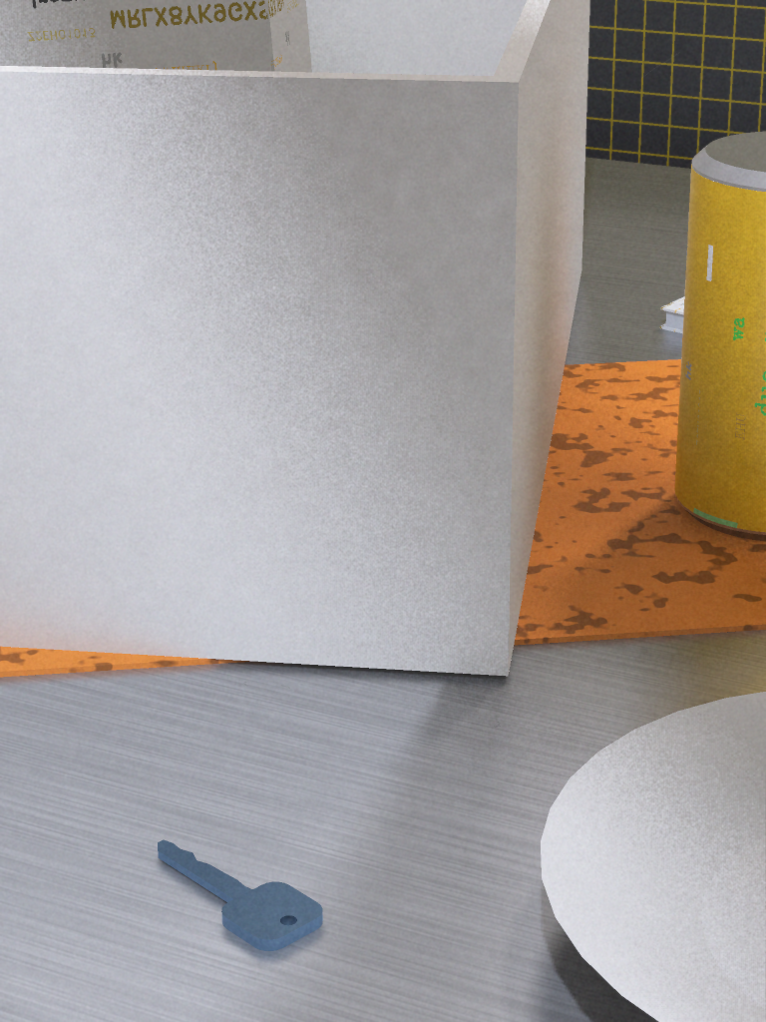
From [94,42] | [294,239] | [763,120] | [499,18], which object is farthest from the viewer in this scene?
[763,120]

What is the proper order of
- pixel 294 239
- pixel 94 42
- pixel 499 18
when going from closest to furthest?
pixel 294 239, pixel 94 42, pixel 499 18

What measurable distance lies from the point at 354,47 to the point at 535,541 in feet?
1.089

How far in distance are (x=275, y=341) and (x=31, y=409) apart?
7.4 centimetres

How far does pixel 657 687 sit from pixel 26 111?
0.775 ft

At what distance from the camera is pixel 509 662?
0.599 m

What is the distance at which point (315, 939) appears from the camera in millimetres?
483

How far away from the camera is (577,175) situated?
2.877 feet

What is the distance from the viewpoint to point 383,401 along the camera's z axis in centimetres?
56.9

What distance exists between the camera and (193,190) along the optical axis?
1.814 ft

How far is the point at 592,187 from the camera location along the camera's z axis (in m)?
1.104

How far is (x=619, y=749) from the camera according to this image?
52.0 centimetres

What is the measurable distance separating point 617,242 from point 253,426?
46.8 centimetres

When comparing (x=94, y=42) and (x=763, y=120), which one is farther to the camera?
(x=763, y=120)

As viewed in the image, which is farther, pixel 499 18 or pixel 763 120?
pixel 763 120

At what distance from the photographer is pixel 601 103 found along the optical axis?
1.209 meters

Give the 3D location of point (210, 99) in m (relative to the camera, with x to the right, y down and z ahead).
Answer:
(-0.045, -0.107, 0.542)

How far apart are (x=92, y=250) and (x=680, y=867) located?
0.226 m

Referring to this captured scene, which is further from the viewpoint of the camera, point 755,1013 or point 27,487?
point 27,487

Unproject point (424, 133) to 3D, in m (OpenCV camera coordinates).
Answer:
(0.011, -0.097, 0.538)

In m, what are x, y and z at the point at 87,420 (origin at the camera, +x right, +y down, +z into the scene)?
(-0.083, -0.025, 0.584)

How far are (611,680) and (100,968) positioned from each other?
0.188 metres

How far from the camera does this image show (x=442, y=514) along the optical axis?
0.580 metres
